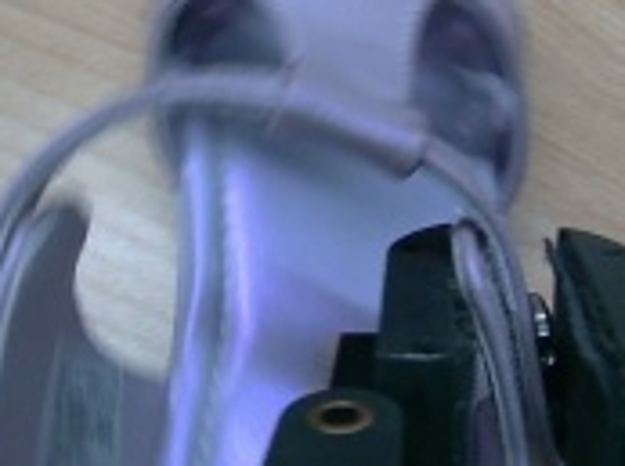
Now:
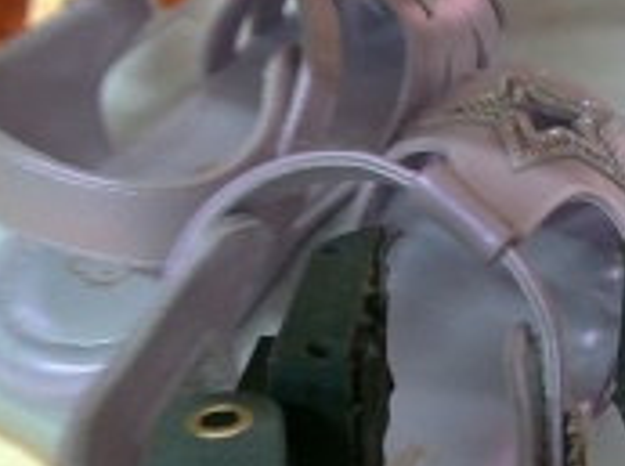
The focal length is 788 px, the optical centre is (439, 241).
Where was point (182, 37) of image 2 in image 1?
out of view
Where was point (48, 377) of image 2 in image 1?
out of view
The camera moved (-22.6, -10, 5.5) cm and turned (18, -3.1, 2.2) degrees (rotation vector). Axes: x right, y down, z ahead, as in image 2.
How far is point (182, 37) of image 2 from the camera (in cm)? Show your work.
Same point in image 1: out of view, so can't triangulate
Estimated depth: about 25.6 cm
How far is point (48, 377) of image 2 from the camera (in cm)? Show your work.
Same point in image 1: out of view, so can't triangulate
Estimated depth: about 14.9 cm
